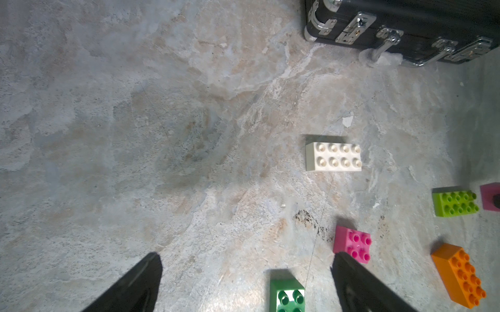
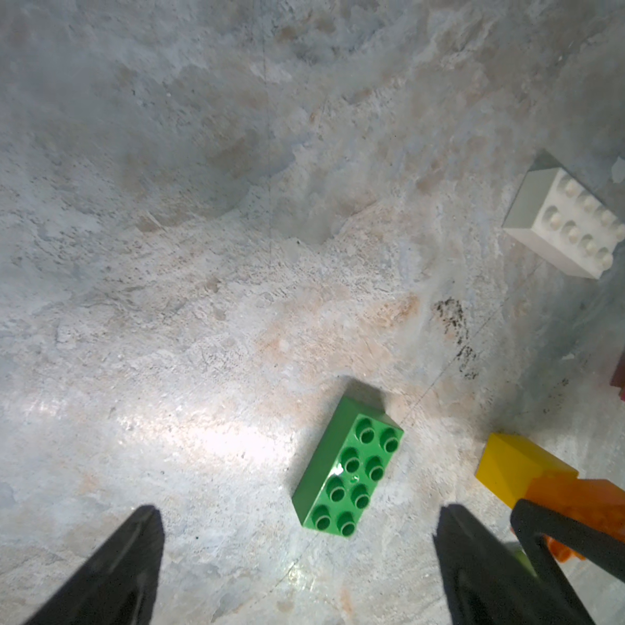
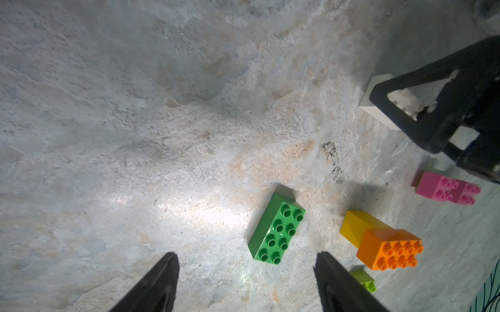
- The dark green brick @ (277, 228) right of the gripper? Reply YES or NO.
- YES
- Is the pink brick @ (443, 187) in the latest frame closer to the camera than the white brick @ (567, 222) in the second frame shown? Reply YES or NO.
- NO
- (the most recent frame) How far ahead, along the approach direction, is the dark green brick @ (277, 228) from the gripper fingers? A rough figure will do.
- Roughly 65 mm
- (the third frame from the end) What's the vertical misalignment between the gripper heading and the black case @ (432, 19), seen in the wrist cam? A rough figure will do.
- Up 135 mm
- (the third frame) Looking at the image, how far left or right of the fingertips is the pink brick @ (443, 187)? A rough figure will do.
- Right 259 mm
